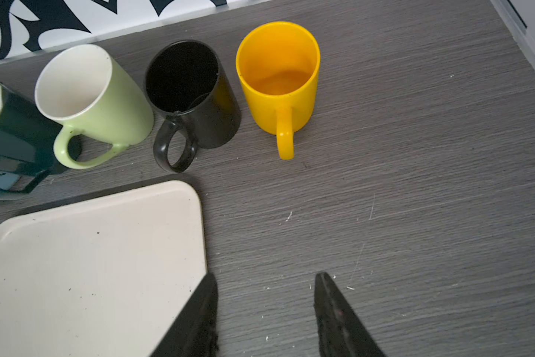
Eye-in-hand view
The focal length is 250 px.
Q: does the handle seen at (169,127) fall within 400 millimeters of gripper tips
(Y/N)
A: Y
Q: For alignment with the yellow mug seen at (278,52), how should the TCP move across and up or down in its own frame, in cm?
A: right by 1.7 centimeters; up by 4.6 centimeters
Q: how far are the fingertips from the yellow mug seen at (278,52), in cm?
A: 23.6 centimeters
